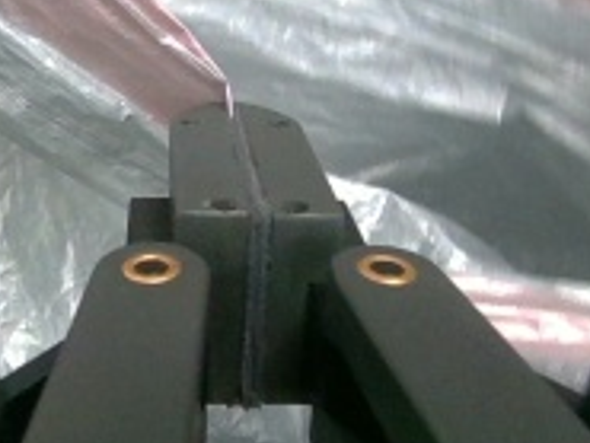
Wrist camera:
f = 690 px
depth to the point at (298, 371) (inches) = 3.6
distance from camera to the point at (282, 253) (inches) = 3.3
the point at (397, 275) depth (inches) = 3.2
estimated depth of the point at (310, 310) (inches) = 3.4
the point at (288, 208) z distance from camera (inches) = 3.4
the point at (250, 272) camera distance (inches) = 3.3
viewer distance to the point at (346, 412) (inches) = 3.1
